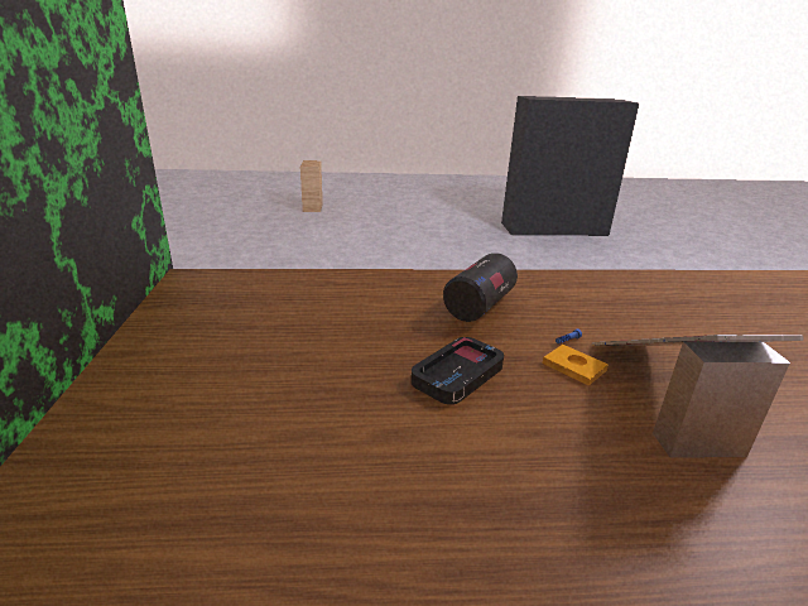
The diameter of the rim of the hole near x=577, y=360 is 0.02 meters.
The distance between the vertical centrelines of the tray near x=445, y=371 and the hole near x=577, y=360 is 0.15 meters.
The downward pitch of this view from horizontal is 27°.
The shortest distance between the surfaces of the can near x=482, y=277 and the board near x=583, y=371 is 0.10 meters.
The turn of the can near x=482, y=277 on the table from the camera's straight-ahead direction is 32°.
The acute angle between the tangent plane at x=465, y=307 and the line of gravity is 0°.
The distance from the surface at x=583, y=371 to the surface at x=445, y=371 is 0.16 meters.
